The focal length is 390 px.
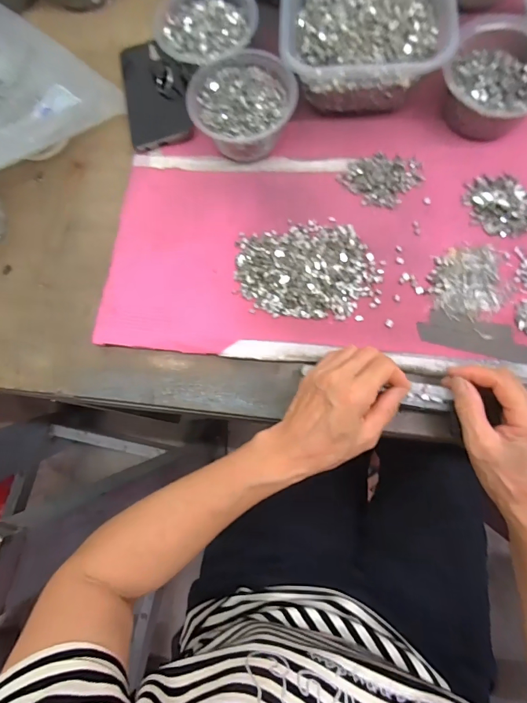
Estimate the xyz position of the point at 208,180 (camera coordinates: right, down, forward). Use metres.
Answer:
(-0.064, -0.200, 0.461)

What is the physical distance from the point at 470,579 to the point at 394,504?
0.111m

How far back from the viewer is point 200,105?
0.425 meters

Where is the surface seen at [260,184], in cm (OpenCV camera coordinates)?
(-0.3, -19.3, 45.3)

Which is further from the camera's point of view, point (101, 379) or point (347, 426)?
point (101, 379)

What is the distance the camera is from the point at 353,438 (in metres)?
0.318

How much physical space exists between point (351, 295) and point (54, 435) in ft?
2.822

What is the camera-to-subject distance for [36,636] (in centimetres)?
27.9

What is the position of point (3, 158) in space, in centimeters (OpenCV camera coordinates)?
(-28.1, -20.9, 42.6)

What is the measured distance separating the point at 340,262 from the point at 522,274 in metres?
0.182

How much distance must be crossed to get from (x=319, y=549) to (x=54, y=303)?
0.445 m

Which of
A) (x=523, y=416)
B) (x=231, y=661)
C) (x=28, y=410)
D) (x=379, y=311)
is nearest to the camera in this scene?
(x=231, y=661)

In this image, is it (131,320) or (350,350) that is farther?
(131,320)

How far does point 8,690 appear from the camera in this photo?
23.0 centimetres

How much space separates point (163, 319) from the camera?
425mm

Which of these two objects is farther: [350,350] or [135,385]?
[135,385]

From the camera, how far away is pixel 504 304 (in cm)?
39.2

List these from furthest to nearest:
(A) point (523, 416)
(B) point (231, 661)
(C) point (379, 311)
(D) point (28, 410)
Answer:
(D) point (28, 410) > (C) point (379, 311) > (A) point (523, 416) > (B) point (231, 661)

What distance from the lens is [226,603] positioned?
430 mm

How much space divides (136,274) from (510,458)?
0.398 meters

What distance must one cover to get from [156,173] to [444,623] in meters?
0.589

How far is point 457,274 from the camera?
1.321ft

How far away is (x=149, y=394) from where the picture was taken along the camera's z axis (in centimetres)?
41.3
